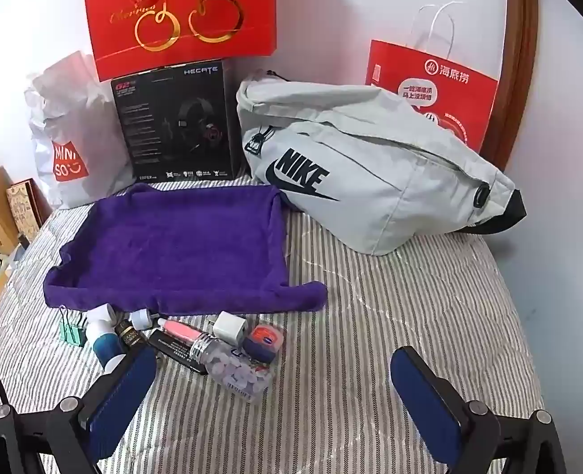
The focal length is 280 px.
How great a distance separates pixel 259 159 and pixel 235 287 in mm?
224

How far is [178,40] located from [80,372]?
0.471m

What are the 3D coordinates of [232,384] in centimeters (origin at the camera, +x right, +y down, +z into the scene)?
(-5.2, 13.1, 21.8)

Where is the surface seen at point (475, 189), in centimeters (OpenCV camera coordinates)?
(22.8, -6.5, 28.4)

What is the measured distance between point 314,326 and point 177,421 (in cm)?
17.6

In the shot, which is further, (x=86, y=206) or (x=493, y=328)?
(x=86, y=206)

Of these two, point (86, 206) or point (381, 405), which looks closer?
point (381, 405)

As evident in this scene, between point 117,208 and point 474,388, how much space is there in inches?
22.91

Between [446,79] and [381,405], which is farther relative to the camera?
[446,79]

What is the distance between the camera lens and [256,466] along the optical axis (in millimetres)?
178

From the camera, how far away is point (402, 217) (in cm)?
30.4

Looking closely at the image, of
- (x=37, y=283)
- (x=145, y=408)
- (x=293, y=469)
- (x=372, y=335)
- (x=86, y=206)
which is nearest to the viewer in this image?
(x=293, y=469)

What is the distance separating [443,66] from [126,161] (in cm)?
59.4

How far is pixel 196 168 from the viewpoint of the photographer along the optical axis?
19.02 inches

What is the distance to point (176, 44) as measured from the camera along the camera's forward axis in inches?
12.51

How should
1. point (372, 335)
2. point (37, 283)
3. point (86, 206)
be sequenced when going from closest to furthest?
point (372, 335)
point (37, 283)
point (86, 206)

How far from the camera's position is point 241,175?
51.7 centimetres

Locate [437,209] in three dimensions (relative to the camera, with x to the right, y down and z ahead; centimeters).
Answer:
(16.9, -3.6, 28.7)

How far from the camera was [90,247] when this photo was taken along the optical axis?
35.7cm

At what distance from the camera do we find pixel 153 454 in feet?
0.563

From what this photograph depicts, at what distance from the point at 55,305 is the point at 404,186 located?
482 mm

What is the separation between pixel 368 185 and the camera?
31.0 centimetres

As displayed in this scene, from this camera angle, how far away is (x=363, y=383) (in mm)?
242
